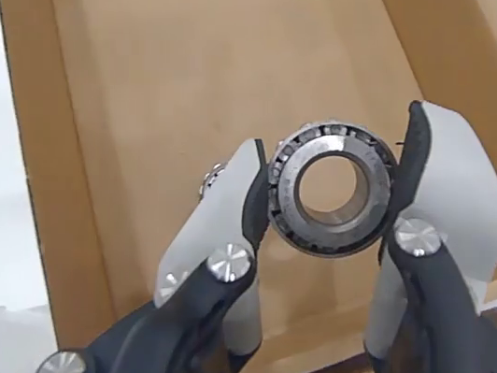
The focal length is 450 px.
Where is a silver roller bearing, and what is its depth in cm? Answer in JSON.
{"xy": [346, 230], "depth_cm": 12.1}
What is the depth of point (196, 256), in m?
0.090
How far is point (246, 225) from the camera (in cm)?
10.0
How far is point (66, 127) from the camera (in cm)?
23.0
